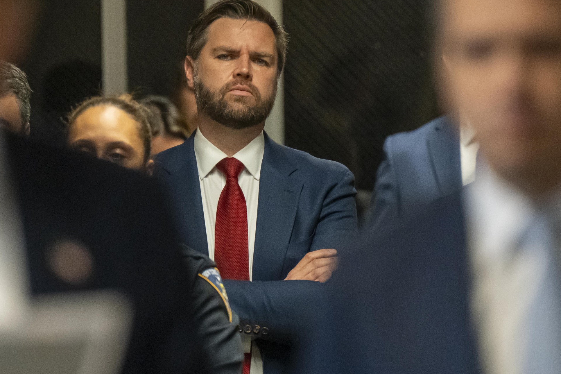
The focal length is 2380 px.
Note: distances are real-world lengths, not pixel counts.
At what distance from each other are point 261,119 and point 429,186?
36.0 inches

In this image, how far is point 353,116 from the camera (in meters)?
12.6

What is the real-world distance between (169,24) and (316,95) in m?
0.86

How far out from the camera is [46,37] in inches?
496

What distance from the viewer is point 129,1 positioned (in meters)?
12.6

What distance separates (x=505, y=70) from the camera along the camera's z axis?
10.4 feet

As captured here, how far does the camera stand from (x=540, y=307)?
318cm

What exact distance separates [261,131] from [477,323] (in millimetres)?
5597

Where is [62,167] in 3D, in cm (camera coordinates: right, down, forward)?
(-29, -3, 314)

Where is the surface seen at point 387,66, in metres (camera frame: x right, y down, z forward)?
(0.56, -0.64, 12.58)

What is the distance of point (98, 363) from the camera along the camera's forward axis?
256 cm

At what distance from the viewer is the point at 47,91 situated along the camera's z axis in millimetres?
12607

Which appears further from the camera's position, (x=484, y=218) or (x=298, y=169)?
(x=298, y=169)

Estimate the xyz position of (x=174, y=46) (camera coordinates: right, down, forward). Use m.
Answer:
(-0.56, -0.74, 12.58)

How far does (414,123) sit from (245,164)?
4.00 meters

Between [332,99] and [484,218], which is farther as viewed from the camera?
[332,99]

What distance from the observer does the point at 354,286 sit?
339 centimetres

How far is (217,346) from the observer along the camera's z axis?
671 cm

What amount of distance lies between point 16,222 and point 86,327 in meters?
0.51

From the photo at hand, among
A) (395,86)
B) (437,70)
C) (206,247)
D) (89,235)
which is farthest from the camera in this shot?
(395,86)

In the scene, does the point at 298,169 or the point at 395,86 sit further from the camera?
the point at 395,86

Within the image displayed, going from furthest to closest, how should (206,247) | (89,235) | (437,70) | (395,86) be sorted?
(395,86)
(437,70)
(206,247)
(89,235)

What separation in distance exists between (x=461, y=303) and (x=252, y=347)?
15.2 feet
